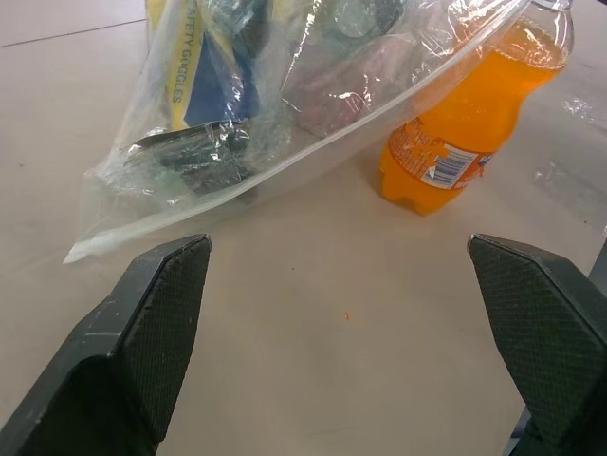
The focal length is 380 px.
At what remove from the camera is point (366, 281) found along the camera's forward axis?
7.68 inches

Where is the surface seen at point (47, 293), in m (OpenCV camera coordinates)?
(-0.106, 0.026, 0.153)

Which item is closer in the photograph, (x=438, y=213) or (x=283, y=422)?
(x=283, y=422)

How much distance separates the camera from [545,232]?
255mm

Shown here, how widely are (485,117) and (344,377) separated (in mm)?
140

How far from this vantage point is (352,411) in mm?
154

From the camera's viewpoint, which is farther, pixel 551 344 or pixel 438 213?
pixel 438 213

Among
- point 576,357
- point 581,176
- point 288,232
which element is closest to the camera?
point 576,357

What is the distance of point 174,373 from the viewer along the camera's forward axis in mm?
73

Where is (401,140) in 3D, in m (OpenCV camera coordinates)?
(0.056, -0.051, 0.213)

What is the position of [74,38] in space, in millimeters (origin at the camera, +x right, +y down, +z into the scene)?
(-162, -135, 260)

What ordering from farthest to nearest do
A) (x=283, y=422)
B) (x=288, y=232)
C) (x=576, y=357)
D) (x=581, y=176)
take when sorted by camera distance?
(x=581, y=176)
(x=288, y=232)
(x=283, y=422)
(x=576, y=357)

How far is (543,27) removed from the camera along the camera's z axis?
160mm

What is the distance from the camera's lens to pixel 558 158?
1.032 ft

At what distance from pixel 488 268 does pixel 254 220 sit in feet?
0.421

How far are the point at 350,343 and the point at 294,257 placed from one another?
0.050 metres

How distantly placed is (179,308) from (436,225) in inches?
7.50

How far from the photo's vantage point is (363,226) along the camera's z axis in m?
0.217

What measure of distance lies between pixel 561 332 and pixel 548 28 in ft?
0.508

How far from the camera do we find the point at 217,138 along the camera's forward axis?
186mm

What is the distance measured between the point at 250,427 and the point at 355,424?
0.141 feet

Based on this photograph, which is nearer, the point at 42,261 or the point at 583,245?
the point at 42,261

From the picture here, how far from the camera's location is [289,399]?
15.0 centimetres
